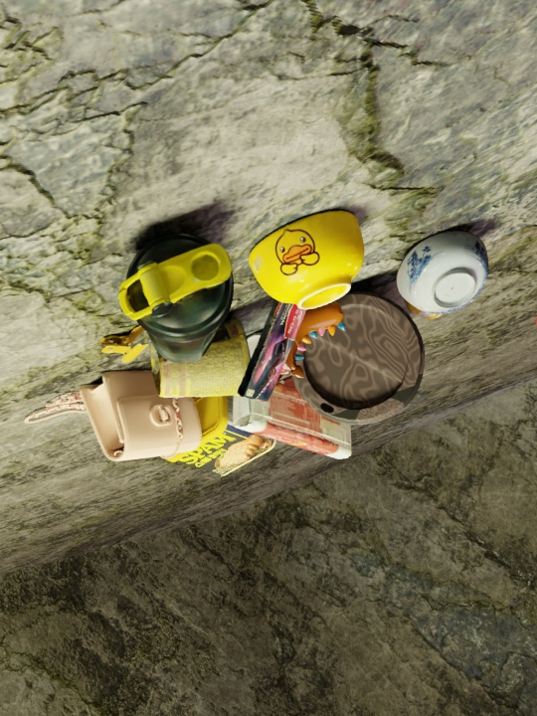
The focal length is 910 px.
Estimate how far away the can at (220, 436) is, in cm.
130.6
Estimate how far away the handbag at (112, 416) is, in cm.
124.0
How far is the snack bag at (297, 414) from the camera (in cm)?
128.7
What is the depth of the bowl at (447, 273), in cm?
109.5
